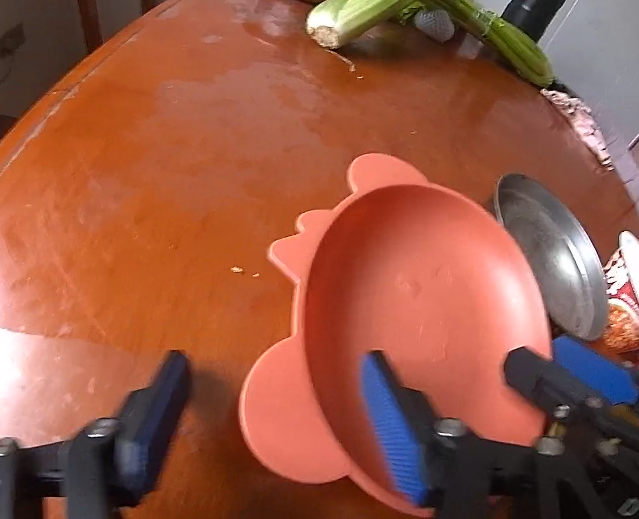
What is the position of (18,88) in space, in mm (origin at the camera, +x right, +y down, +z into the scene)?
(-890, -535, 699)

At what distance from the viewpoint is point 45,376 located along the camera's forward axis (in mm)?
98

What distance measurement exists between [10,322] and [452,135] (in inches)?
12.99

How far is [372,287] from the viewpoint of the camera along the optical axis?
162mm

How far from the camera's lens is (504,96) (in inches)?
16.54

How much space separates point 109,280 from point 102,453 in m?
0.085

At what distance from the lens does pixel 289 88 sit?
240mm

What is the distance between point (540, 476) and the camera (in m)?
0.057

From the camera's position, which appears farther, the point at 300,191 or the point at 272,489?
the point at 300,191

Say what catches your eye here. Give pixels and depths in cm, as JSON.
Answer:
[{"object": "coral plate", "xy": [422, 319], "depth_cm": 16.4}]

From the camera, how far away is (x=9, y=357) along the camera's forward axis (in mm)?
95

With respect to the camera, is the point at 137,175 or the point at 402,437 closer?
the point at 402,437

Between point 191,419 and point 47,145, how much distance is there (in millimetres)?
166

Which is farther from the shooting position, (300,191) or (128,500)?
(300,191)

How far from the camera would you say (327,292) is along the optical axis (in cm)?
13.8

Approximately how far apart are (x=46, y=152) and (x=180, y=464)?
17.1cm

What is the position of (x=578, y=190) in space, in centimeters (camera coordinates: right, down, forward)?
(32.5, -8.5, 35.3)

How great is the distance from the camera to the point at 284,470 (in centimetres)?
9.0
